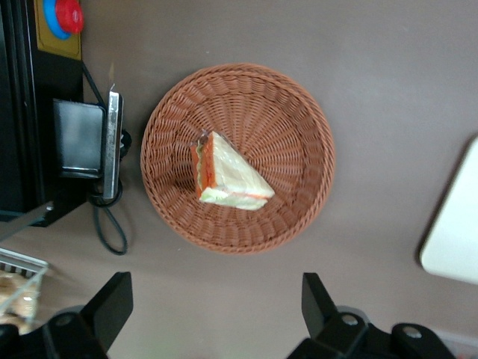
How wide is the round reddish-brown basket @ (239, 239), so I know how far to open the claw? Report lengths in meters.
0.29 m
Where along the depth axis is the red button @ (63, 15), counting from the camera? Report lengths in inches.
14 in
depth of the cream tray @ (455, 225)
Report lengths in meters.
0.52 m
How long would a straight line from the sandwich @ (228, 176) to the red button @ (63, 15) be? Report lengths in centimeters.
29 cm
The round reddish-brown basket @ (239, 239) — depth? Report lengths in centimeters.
49 cm
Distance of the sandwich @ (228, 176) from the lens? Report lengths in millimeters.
391 mm
